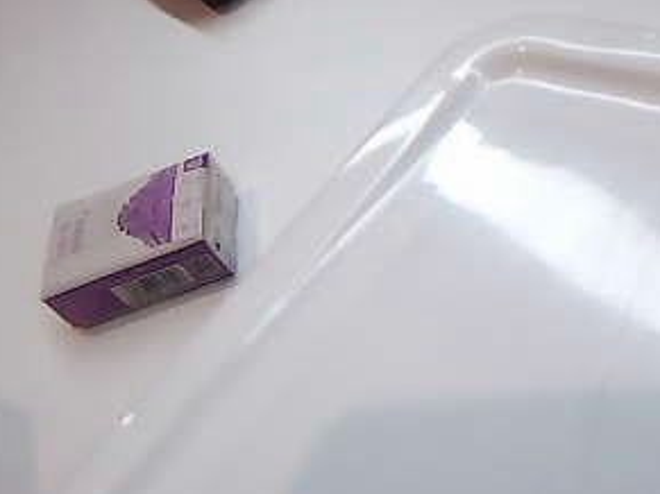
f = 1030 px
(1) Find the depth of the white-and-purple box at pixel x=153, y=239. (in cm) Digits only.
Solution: 40.2
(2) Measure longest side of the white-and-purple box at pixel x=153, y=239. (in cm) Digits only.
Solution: 8.1
